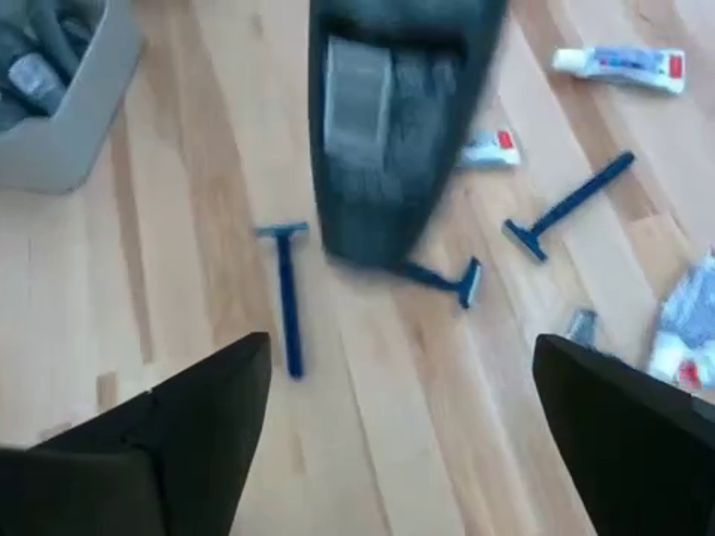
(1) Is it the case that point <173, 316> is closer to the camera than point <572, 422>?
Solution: Nope.
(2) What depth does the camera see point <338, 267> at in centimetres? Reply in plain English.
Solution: Point <338, 267> sits 36.0 centimeters from the camera.
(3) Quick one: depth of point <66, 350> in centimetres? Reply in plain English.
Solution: The depth of point <66, 350> is 35.5 centimeters.
